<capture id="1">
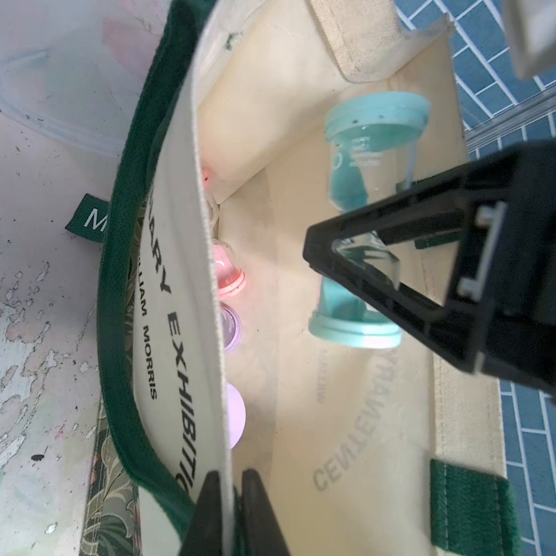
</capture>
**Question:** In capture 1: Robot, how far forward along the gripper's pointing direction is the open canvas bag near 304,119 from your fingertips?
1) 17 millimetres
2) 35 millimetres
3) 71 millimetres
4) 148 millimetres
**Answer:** 4) 148 millimetres

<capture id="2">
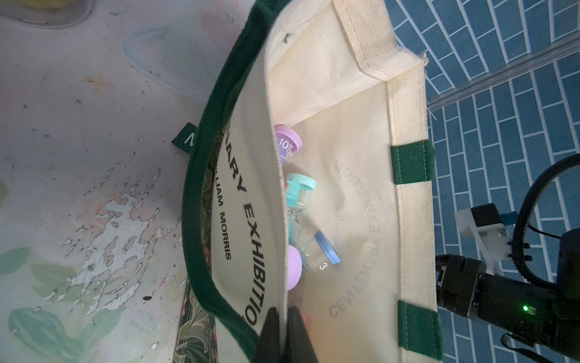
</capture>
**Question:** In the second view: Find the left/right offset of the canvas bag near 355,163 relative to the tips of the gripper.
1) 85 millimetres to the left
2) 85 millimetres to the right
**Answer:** 2) 85 millimetres to the right

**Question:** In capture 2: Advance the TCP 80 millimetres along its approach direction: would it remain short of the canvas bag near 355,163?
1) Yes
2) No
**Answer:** 1) Yes

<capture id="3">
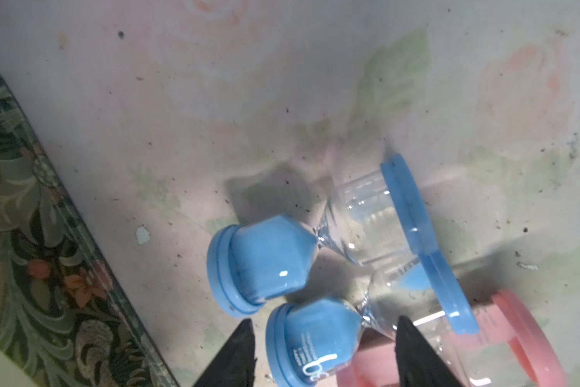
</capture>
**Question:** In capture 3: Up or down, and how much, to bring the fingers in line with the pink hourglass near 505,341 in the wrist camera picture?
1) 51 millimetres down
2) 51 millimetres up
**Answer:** 1) 51 millimetres down

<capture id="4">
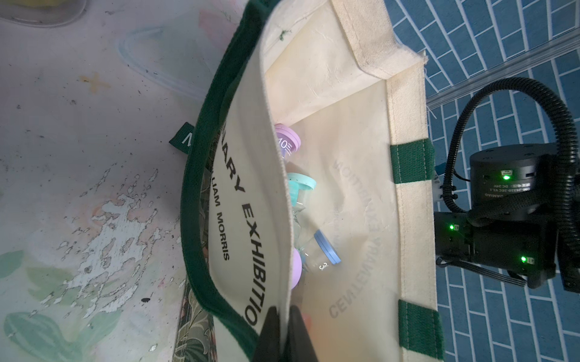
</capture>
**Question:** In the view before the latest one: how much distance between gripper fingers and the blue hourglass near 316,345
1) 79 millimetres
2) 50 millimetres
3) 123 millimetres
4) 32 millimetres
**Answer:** 2) 50 millimetres

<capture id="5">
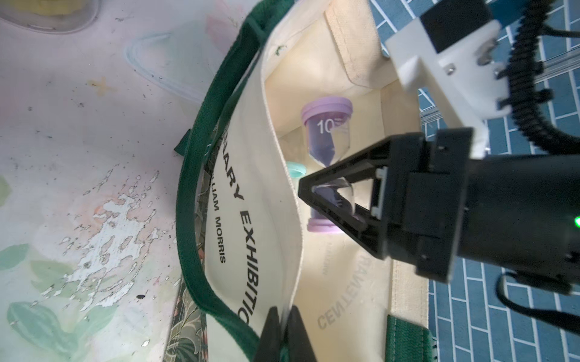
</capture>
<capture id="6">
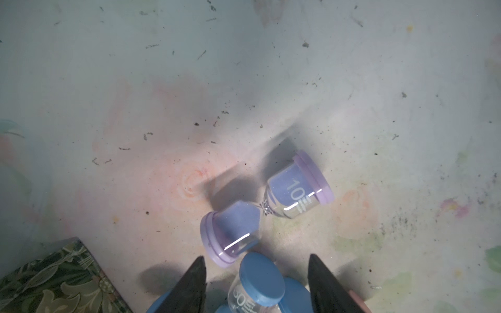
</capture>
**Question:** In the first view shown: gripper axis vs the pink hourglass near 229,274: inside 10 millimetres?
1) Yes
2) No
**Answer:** 2) No

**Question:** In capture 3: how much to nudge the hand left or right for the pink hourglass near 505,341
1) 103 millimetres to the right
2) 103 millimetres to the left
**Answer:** 1) 103 millimetres to the right

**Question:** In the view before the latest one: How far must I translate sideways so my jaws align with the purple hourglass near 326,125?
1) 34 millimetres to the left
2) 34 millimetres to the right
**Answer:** 2) 34 millimetres to the right

